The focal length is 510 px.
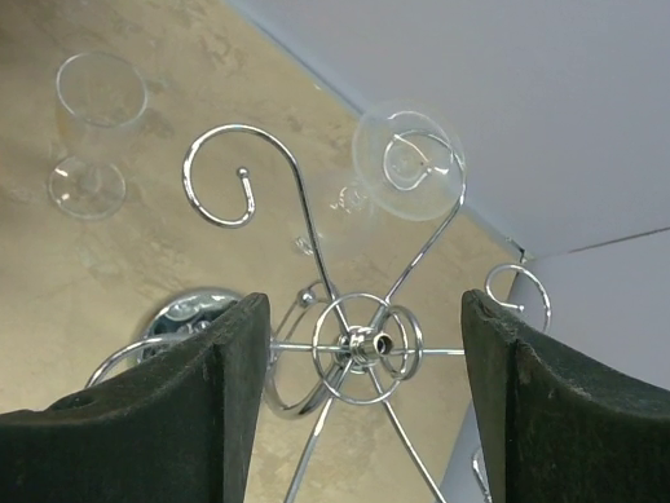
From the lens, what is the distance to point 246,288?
1.879 feet

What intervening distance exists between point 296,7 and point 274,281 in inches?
13.13

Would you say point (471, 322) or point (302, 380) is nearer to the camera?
point (471, 322)

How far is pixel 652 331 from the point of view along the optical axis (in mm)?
563

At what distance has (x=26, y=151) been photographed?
50.0cm

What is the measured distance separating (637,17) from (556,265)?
0.406 meters

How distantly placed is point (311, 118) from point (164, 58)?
185 mm

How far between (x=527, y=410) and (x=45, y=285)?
1.640ft

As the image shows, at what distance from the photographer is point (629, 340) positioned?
0.580m

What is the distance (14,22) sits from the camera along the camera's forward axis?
51.7cm

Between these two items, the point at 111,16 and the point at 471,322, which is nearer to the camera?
the point at 471,322

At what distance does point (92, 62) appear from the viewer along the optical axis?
1.119 ft

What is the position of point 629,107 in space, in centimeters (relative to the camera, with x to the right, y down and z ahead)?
(31.6, -15.4, 51.9)

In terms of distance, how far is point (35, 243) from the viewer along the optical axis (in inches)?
19.22

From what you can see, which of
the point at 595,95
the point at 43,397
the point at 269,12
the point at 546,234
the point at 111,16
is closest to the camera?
the point at 43,397

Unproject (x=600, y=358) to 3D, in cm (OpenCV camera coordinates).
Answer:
(32.4, 13.1, 59.9)

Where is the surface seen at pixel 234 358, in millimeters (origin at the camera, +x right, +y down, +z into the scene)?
(-21, 22, 108)

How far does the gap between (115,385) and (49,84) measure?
21.18 inches

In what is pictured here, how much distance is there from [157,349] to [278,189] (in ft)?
0.748

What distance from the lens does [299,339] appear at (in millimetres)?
589

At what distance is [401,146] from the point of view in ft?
0.909

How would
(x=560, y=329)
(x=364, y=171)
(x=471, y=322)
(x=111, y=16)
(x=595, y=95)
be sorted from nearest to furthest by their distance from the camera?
(x=471, y=322) < (x=364, y=171) < (x=595, y=95) < (x=111, y=16) < (x=560, y=329)
